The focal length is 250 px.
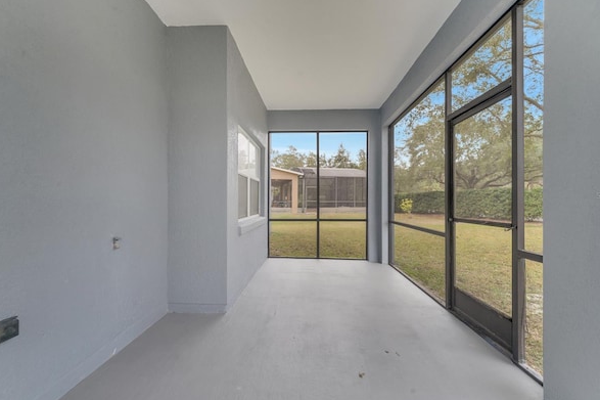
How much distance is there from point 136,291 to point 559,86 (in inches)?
127

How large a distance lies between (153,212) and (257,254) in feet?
6.72

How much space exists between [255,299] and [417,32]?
3435mm

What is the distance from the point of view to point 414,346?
204 centimetres

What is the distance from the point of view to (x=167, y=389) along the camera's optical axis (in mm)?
1591

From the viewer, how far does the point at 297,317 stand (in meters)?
2.55

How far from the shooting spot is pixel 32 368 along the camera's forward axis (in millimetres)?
1404

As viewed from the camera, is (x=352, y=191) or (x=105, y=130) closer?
(x=105, y=130)

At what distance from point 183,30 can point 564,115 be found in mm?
3220

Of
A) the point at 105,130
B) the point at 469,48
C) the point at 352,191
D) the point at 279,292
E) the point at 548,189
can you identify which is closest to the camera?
the point at 548,189

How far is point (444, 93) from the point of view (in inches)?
111

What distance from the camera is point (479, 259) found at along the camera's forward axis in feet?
7.53

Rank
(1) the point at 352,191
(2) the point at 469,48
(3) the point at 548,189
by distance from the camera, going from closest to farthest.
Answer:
1. (3) the point at 548,189
2. (2) the point at 469,48
3. (1) the point at 352,191

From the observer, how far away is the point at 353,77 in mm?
3569

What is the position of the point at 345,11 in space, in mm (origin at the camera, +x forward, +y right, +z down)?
(2295, 429, -1742)

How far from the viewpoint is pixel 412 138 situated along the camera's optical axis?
3871 millimetres

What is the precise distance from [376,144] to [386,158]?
0.34 metres

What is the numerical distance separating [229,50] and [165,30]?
67cm

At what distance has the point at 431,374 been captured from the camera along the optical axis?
1.70 meters

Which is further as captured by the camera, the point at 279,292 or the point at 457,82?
the point at 279,292

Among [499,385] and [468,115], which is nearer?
[499,385]

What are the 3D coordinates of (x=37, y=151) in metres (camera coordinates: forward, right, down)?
(1.40, -1.42, -0.26)

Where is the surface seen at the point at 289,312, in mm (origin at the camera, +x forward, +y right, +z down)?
(2667, -102, 1172)
